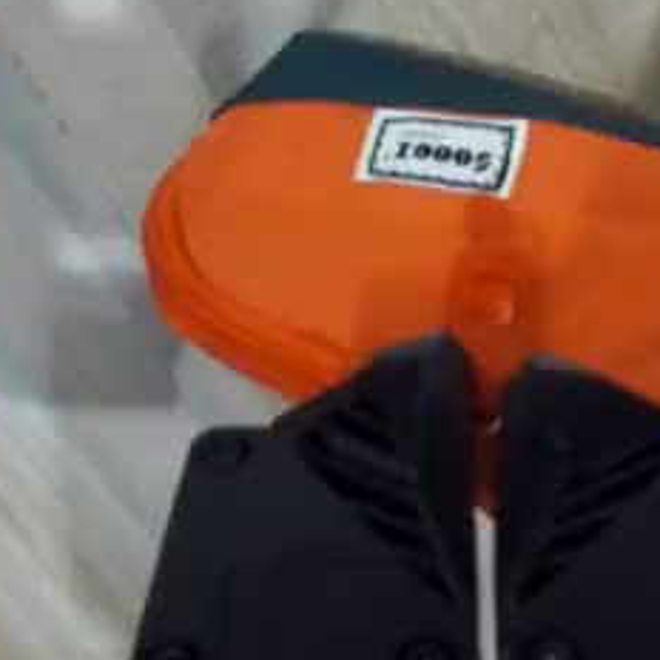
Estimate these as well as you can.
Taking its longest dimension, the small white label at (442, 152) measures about 0.035 m.
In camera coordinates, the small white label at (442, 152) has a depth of 0.238 m.
